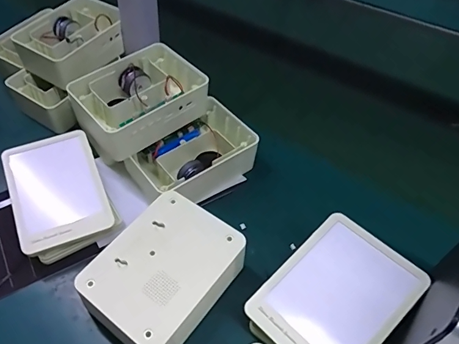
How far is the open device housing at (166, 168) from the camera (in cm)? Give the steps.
Endpoints: (145, 198), (244, 123)
Actual size ≈ 15.3 cm
Size in the image = √((244 − 145)² + (198 − 123)²) = 124 px
Focal length ≈ 390 px
Depth = focal length × actual size ÷ size in the image = 390 × 15.3 ÷ 124 = 48.1 cm
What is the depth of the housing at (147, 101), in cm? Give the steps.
Endpoints: (89, 141), (205, 75)
Actual size ≈ 16.5 cm
Size in the image = √((205 − 89)² + (141 − 75)²) = 133 px
Depth = focal length × actual size ÷ size in the image = 390 × 16.5 ÷ 133 = 48.4 cm
